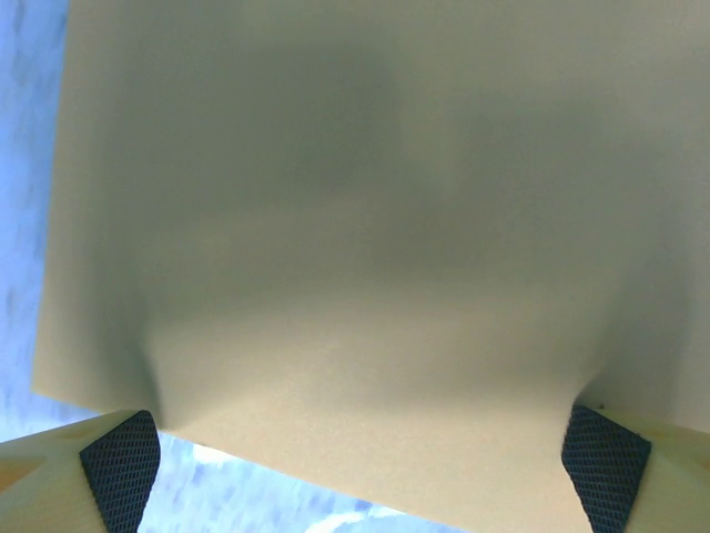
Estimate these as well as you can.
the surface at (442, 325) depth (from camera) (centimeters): 8.6
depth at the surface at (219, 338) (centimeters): 9.0
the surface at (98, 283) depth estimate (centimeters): 8.9
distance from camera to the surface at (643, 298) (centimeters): 8.2
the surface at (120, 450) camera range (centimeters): 8.1
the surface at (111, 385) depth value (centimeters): 9.6
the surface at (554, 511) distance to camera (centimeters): 9.9
